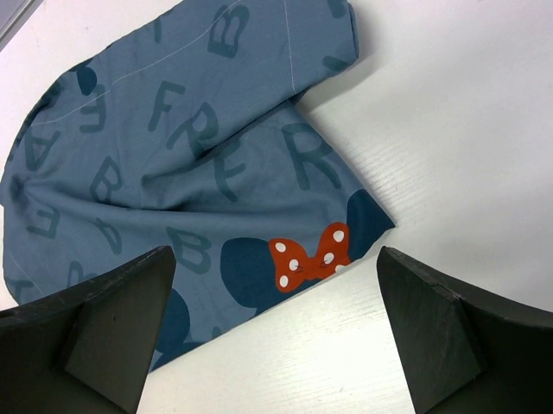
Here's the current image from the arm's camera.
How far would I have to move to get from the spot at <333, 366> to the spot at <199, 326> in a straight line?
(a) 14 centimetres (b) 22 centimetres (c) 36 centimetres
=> (a) 14 centimetres
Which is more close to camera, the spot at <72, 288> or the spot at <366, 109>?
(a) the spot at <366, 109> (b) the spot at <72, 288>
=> (b) the spot at <72, 288>
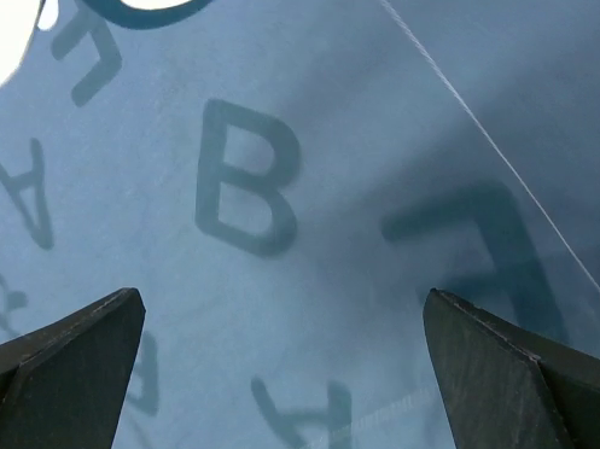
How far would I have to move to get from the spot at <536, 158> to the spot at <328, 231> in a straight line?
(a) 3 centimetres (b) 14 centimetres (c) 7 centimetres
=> (c) 7 centimetres
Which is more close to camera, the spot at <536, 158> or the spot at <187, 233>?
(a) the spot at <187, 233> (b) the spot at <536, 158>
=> (b) the spot at <536, 158>
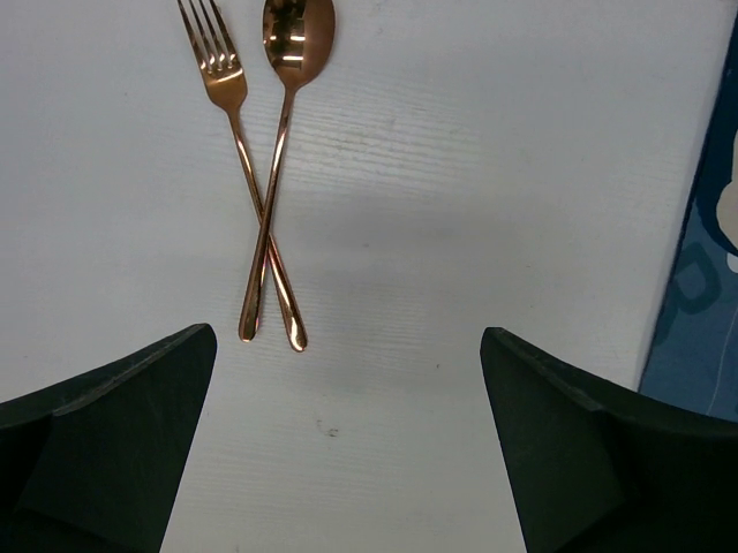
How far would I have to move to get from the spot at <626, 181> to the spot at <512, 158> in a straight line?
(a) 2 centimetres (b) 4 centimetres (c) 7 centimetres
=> (c) 7 centimetres
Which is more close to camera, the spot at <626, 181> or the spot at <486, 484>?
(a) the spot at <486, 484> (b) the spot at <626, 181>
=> (b) the spot at <626, 181>
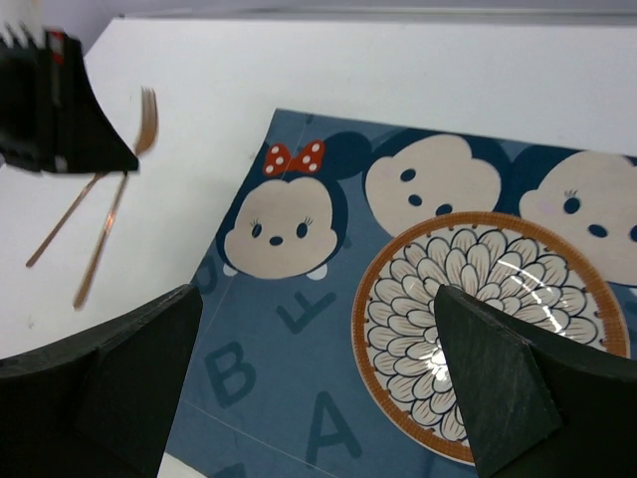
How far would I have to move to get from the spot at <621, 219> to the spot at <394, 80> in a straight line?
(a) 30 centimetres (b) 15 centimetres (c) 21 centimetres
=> (a) 30 centimetres
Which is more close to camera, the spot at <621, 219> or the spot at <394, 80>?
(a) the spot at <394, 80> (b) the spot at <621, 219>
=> (b) the spot at <621, 219>
